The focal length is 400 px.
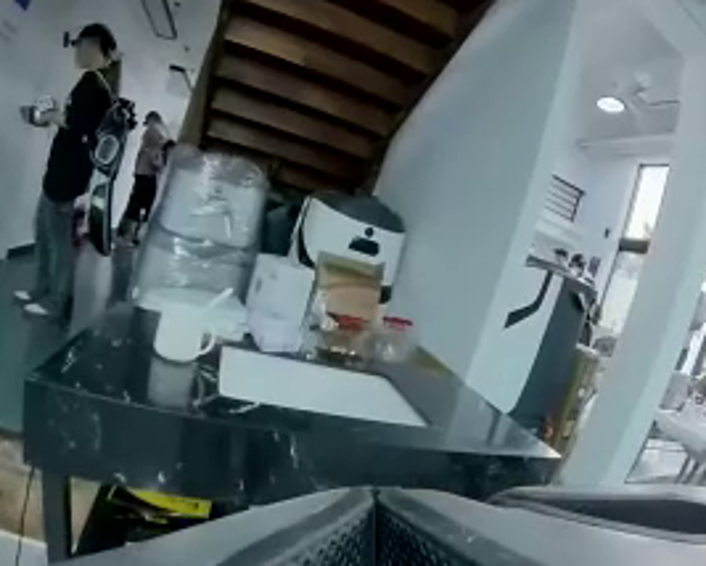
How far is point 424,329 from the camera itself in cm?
190.9

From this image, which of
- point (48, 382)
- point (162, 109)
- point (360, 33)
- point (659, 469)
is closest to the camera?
point (48, 382)

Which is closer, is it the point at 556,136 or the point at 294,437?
the point at 294,437

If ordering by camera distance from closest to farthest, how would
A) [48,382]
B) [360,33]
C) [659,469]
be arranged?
[48,382] < [360,33] < [659,469]

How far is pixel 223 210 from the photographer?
1.91m

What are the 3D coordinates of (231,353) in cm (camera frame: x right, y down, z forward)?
(-27.6, 15.8, 87.7)

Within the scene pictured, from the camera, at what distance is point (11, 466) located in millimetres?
931

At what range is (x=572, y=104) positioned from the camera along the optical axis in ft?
4.76

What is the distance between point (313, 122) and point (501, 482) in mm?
2593

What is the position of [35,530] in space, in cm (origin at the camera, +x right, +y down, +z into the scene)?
(-87.8, 66.6, 82.1)

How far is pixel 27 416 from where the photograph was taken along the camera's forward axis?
482mm

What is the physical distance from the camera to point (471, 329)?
1.59 m

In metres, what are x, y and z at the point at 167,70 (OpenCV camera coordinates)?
(-2.436, -2.803, 4.684)

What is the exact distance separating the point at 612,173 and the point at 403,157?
23.224 feet

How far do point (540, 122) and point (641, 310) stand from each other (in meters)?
1.05

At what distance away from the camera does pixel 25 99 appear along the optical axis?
2206 mm

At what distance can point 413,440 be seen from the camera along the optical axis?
69.7cm

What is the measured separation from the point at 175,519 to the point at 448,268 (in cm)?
147.9

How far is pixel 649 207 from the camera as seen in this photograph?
695.4 centimetres

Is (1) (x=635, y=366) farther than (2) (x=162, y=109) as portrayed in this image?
No

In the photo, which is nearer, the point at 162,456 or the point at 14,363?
the point at 162,456

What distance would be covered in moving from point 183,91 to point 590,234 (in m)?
7.74

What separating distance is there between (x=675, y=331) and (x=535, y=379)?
0.74 meters
